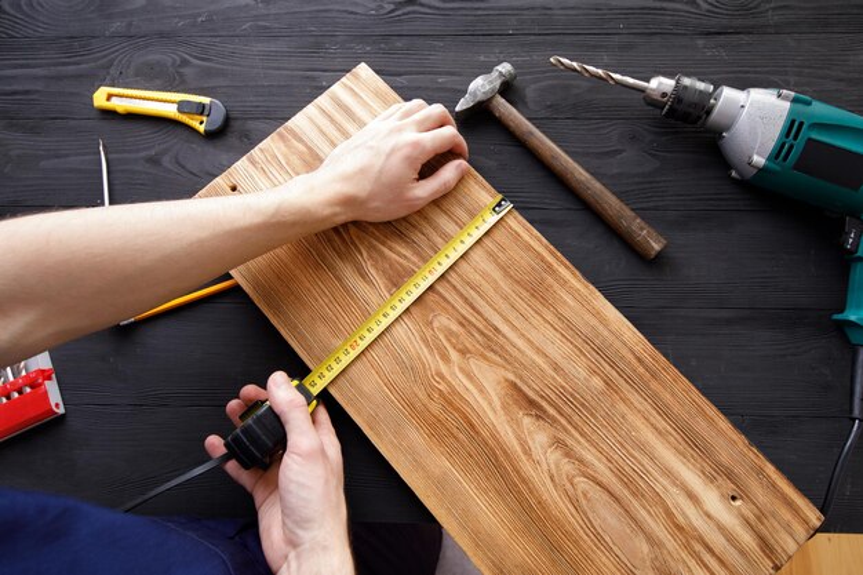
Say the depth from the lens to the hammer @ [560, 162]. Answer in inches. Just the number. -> 25.5
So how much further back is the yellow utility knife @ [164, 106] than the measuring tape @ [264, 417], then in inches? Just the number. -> 6.4
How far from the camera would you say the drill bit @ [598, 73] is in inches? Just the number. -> 25.2
